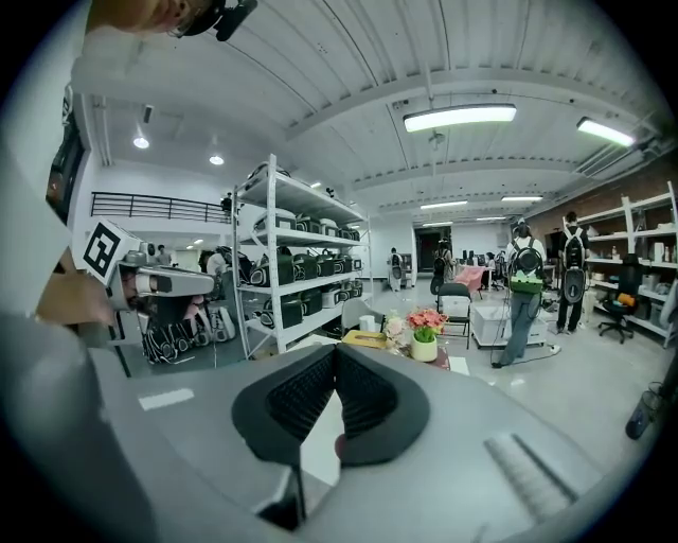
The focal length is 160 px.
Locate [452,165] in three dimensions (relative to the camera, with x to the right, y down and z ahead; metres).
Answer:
(2.113, -1.808, 2.238)

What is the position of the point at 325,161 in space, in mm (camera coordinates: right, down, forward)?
(-174, -1778, 2452)

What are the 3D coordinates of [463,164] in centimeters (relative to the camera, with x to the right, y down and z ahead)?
(228.5, -181.1, 213.6)

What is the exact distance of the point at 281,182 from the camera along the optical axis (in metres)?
1.154

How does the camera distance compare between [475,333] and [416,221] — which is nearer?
[475,333]

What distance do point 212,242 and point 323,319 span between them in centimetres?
681.7

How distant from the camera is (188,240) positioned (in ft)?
16.811

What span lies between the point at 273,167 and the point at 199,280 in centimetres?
114.4

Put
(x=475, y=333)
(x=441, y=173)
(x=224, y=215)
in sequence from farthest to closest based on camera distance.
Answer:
1. (x=224, y=215)
2. (x=441, y=173)
3. (x=475, y=333)

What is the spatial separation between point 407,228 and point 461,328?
3.698 meters

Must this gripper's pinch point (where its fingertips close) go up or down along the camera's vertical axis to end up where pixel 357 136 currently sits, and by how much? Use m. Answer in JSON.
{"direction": "up", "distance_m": 1.844}

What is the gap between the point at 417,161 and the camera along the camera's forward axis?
2.392 meters

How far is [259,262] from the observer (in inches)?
47.36

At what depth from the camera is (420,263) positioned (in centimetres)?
516.9

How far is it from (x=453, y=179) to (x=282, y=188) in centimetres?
371.7

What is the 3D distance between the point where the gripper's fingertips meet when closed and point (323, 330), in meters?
1.975

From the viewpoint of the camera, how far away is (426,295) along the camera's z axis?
4.116 m

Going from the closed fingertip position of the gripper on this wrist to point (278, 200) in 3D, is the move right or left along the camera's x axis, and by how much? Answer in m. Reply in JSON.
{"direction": "left", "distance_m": 0.592}

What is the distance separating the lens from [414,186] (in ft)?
11.098

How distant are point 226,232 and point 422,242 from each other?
7.679m

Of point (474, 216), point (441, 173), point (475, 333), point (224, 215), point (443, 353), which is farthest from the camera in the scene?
point (224, 215)

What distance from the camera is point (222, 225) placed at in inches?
230.11

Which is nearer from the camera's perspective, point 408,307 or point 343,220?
point 343,220

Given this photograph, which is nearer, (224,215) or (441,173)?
(441,173)

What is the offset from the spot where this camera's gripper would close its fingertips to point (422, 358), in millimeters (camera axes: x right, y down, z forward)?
(329, 295, 401)

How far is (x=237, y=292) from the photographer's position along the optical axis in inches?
51.41

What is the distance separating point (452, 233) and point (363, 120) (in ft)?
14.860
